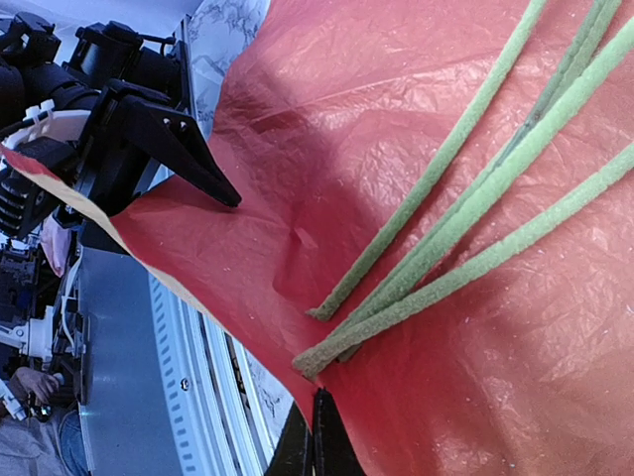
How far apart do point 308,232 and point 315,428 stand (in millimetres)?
115

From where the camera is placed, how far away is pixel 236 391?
20.2cm

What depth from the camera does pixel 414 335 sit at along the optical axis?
133mm

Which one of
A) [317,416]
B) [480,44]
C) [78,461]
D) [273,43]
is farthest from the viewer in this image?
[78,461]

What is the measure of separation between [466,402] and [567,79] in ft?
0.437

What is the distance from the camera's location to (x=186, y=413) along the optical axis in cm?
23.6

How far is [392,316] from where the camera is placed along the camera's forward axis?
0.428 ft

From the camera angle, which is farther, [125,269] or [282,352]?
[125,269]

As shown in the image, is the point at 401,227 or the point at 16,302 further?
the point at 16,302

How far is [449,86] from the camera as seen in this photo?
0.143 metres

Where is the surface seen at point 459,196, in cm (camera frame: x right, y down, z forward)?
(5.8, -1.7, 13.1)

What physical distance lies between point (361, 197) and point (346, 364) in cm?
7.8

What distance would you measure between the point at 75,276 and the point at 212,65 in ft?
1.769

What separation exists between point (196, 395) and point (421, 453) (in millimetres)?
173

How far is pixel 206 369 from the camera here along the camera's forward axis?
0.746 ft

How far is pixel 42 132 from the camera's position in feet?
0.426

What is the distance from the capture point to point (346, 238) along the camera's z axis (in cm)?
16.4

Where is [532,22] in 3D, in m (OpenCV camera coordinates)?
(0.100, -0.098, 0.114)

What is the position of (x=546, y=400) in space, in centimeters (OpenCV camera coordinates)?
(8.1, 5.7, 9.3)

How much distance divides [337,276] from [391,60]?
11.9 cm

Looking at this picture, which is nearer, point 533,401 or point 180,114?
point 533,401

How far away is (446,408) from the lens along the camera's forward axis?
0.116 m

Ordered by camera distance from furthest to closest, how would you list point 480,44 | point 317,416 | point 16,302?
point 16,302 → point 480,44 → point 317,416
